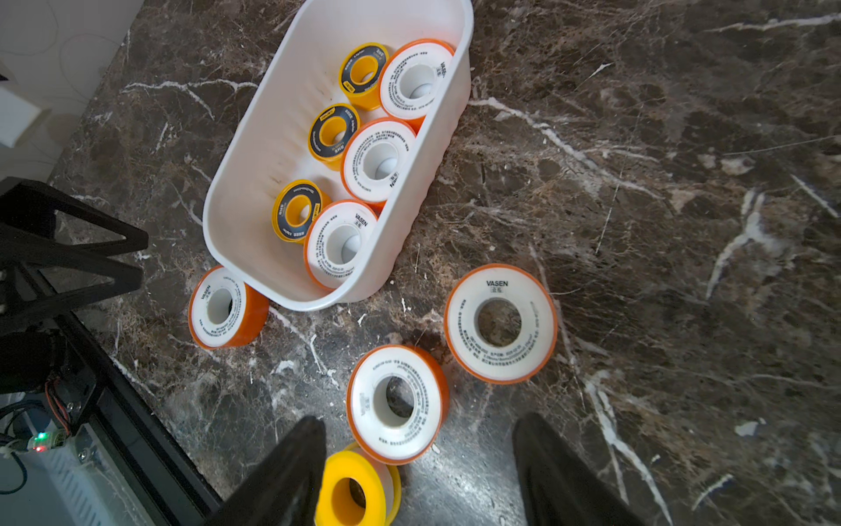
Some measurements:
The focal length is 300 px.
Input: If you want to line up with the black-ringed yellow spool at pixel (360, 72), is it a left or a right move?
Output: Looks like left.
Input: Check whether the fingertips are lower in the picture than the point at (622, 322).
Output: Yes.
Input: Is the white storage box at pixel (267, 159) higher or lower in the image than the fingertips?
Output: The white storage box at pixel (267, 159) is higher in the image.
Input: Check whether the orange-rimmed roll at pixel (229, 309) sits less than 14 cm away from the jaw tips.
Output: no
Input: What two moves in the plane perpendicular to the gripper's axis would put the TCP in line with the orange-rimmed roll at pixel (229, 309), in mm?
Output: Shift 187 mm to the left and 80 mm down.
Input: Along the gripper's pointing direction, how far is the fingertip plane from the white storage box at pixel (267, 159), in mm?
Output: Still 216 mm.
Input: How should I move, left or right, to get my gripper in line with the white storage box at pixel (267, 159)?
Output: My answer: left.
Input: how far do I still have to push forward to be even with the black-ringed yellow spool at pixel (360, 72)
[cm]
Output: That'd be 26.4 cm.
